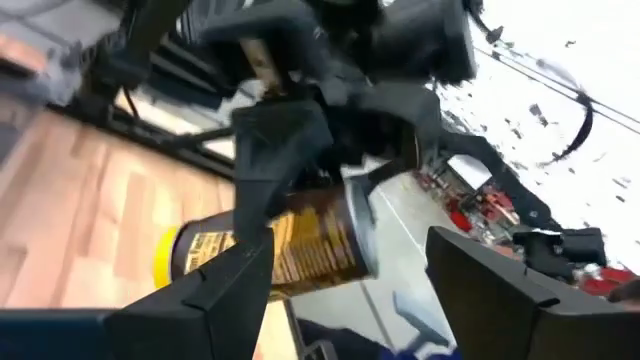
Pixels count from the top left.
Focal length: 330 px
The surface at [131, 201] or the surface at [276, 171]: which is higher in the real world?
The surface at [276, 171].
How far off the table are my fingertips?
33.7 centimeters.
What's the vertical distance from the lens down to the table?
38.1 centimeters.
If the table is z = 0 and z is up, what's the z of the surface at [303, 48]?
36.6 centimeters.
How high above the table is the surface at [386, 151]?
34.9 centimeters.
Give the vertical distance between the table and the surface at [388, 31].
40.7 centimeters.
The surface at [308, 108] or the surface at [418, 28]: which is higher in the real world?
The surface at [418, 28].
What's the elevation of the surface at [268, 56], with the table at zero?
35.1 centimeters.
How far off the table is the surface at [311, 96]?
35.0 centimeters.
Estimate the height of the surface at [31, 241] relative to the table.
0.0 centimeters.
